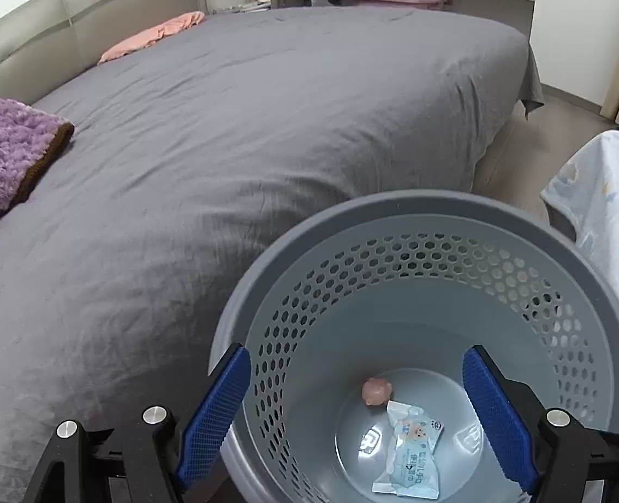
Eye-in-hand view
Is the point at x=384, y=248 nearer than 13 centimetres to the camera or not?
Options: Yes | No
No

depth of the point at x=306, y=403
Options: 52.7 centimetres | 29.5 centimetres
29.5 centimetres

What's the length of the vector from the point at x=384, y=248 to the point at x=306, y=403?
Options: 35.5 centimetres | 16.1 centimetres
16.1 centimetres

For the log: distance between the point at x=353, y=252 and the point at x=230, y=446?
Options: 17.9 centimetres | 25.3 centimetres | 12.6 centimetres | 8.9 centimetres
17.9 centimetres

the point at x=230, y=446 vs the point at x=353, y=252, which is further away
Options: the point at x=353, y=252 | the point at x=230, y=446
the point at x=353, y=252

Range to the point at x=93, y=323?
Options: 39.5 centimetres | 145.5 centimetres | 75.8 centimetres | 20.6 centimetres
20.6 centimetres

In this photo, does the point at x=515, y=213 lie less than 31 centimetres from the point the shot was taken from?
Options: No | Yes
Yes

